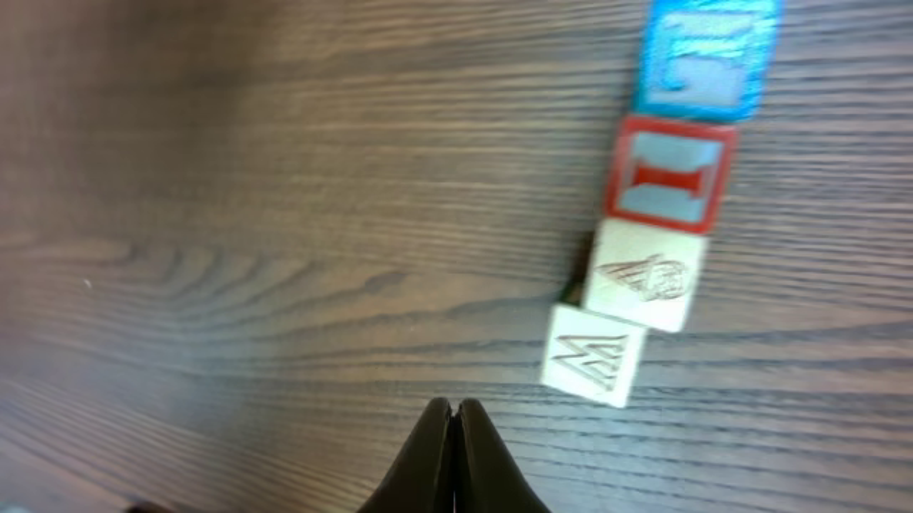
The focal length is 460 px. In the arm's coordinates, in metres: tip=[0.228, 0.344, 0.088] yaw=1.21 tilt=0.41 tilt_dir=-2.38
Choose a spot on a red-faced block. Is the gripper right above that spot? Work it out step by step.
Red-faced block: at (674, 154)
Spot straight below the gripper: (543, 286)
Error right in the image: about 0.039 m
Error up in the image: about 0.052 m
Image right, in the arm's axes = (cos(yaw), sin(yaw)) = (cos(1.21), sin(1.21)) = (0.353, 0.936)
Image up, in the arm's axes = (-sin(yaw), cos(yaw)) = (-0.936, 0.353)
Move = error right * image right + error up * image up = 0.039 * (0.353, 0.936) + 0.052 * (-0.936, 0.353) = (-0.035, 0.055) m
Goal = tip + move = (0.228, 0.344) + (-0.035, 0.055) = (0.193, 0.399) m
Distance to move = sqrt((-0.035)^2 + 0.055^2) = 0.065 m
Lined up (within 0.02 m)? 0.065 >= 0.02, so no
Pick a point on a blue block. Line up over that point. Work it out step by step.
Blue block: at (708, 44)
Spot straight below the gripper: (543, 286)
Error right in the image: about 0.045 m
Error up in the image: about 0.080 m
Image right, in the arm's axes = (cos(yaw), sin(yaw)) = (cos(1.21), sin(1.21)) = (0.353, 0.936)
Image up, in the arm's axes = (-sin(yaw), cos(yaw)) = (-0.936, 0.353)
Move = error right * image right + error up * image up = 0.045 * (0.353, 0.936) + 0.080 * (-0.936, 0.353) = (-0.059, 0.070) m
Goal = tip + move = (0.228, 0.344) + (-0.059, 0.070) = (0.169, 0.414) m
Distance to move = sqrt((-0.059)^2 + 0.070^2) = 0.092 m
Lined up to begin with (within 0.02 m)? 0.092 >= 0.02, so no
